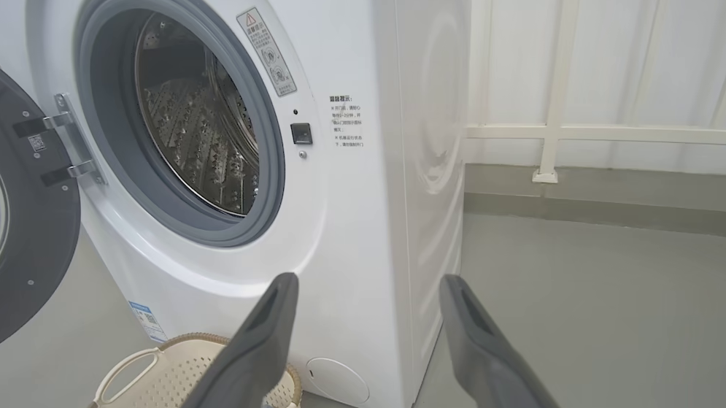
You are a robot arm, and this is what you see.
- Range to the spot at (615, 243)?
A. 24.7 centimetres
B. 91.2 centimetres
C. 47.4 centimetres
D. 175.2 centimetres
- B. 91.2 centimetres
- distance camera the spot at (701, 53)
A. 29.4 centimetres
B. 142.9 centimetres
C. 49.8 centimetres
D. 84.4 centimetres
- D. 84.4 centimetres
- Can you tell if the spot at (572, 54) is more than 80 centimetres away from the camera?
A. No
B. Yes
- B. Yes
